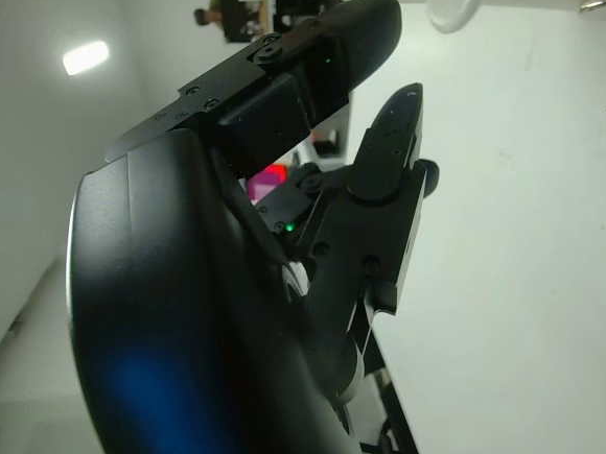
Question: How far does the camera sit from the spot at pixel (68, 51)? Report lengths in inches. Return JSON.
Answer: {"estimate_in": 126.0}

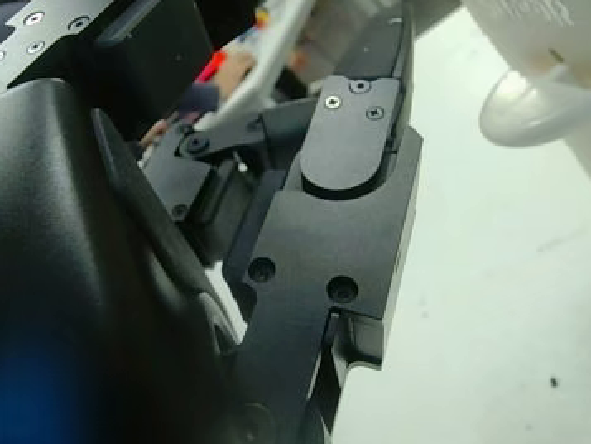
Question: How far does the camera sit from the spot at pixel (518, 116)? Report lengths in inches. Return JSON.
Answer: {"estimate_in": 5.8}

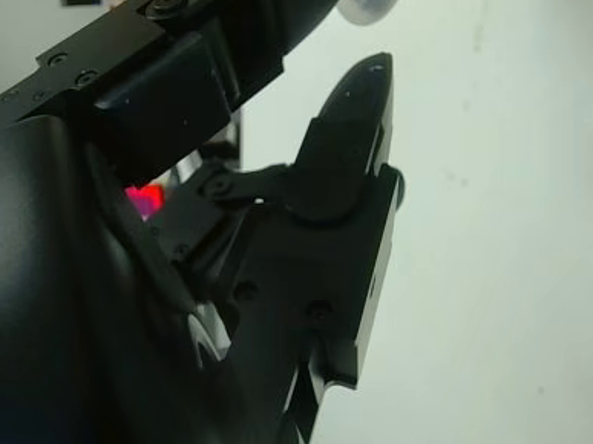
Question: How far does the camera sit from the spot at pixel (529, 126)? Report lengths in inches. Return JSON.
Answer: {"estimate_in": 10.7}

